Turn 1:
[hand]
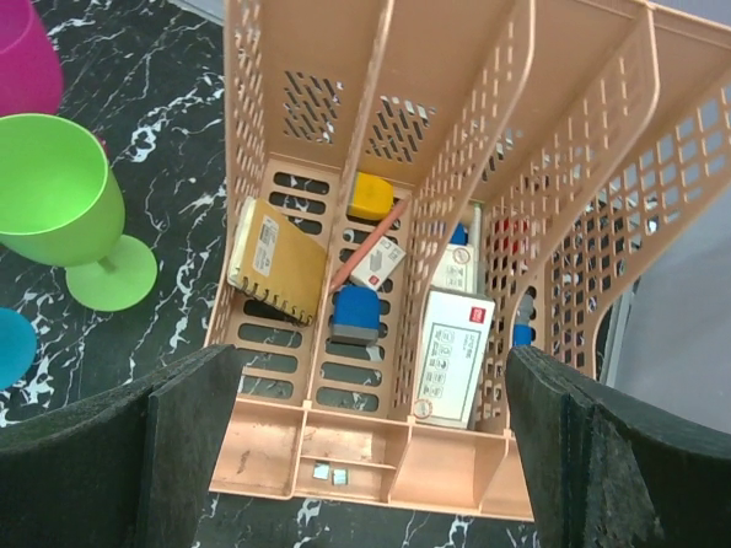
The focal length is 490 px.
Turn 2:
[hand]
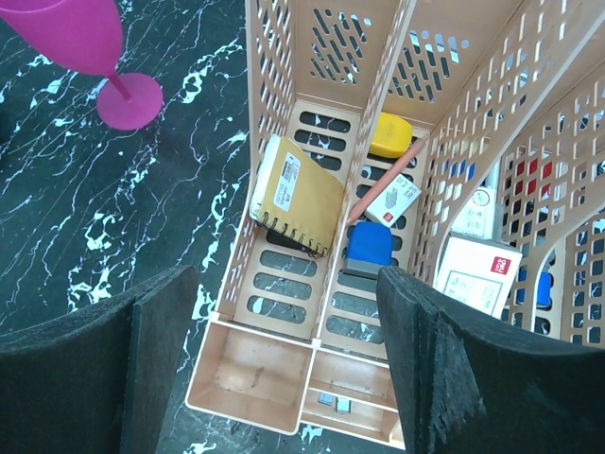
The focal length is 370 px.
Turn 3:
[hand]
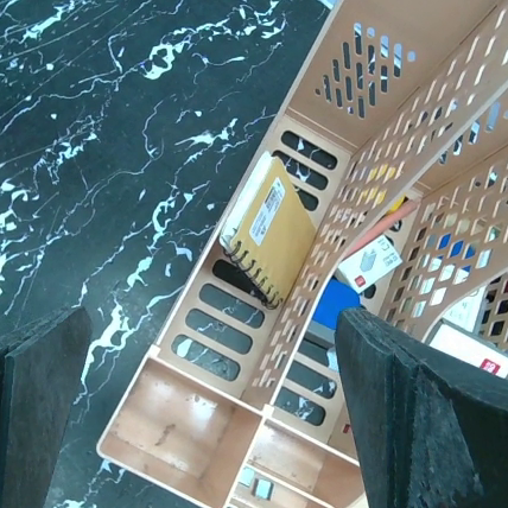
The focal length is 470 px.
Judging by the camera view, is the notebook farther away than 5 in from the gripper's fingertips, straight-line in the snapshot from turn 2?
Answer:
yes
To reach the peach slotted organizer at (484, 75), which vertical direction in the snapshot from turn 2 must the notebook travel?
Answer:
up
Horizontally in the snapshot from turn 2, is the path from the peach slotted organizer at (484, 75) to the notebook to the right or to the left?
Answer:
left
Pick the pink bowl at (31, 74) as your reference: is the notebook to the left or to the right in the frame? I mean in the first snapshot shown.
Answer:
right
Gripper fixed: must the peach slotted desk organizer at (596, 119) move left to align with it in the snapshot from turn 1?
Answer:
yes
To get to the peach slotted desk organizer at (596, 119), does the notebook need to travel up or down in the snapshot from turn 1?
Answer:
up
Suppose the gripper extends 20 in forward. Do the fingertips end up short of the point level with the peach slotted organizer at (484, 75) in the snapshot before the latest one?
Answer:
no
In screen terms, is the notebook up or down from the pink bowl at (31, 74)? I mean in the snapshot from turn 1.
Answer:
down
